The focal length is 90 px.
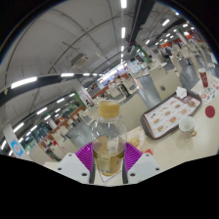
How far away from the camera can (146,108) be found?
745mm

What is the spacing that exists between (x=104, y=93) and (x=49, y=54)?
5.213 meters

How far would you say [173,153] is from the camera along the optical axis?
222 millimetres

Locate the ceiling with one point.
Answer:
(68,75)

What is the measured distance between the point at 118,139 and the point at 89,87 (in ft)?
25.945

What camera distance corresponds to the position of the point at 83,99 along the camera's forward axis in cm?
701.2

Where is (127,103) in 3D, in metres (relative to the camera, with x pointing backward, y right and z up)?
(-0.774, 0.161, 0.054)

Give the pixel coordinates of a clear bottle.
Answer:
[108,142]

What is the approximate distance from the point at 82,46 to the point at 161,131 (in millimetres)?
4786

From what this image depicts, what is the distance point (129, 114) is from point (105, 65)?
7249 mm

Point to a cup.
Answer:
[186, 133]

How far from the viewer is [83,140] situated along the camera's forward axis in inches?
129.42

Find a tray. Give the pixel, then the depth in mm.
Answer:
(174, 117), 363 mm

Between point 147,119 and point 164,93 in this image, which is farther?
point 164,93

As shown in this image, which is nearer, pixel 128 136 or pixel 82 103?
pixel 128 136

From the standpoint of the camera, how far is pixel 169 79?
0.653 meters

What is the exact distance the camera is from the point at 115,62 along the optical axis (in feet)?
22.619

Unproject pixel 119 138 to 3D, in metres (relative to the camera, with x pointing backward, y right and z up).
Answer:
(-0.094, 0.011, -0.034)

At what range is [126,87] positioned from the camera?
2722 mm

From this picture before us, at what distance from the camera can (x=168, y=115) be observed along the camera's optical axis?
41.0 centimetres

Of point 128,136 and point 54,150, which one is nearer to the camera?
point 128,136
